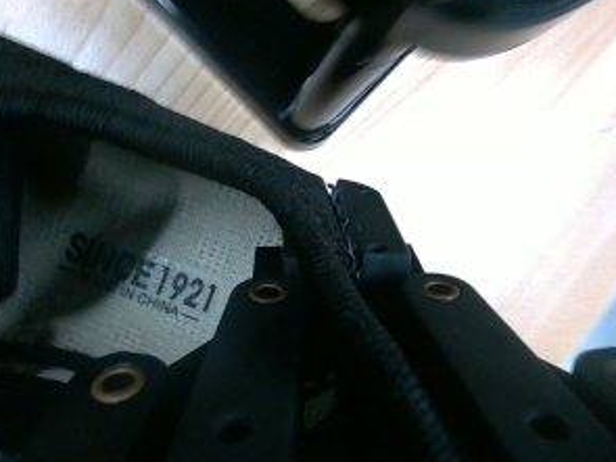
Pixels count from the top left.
How much is the distance from pixel x=366, y=176 to pixel x=508, y=231? (Unit: cm) Round it. Don't use digits.
=> Seven centimetres
Say the depth of pixel x=214, y=47. (Unit: cm) Round it. Don't use digits.
=> Seventeen centimetres
What's the distance from my viewpoint to pixel x=57, y=185? (Unit: cm) Round it. Don't use digits.
=> Fifteen centimetres
From where this photo was taken, how far away is pixel x=454, y=312? (Unit: cm) Round it. Don't use digits.
=> Seven centimetres
depth from camera for pixel x=508, y=231
(Unit: cm) Round it. Don't use digits.
=> Twenty centimetres
Could you estimate how much farther pixel x=366, y=176 is from the camera than pixel x=257, y=375? (Unit: cm) Round it. Don't use digits.
=> Thirteen centimetres
Give me the depth of pixel x=548, y=180. (Unit: cm) Round it. Don't use digits.
=> Twenty-one centimetres
How far would I have to move to get from pixel x=454, y=312 to pixel x=57, y=185 in a straight line? (Unit: cm) Round it. Don't use digits.
=> Thirteen centimetres
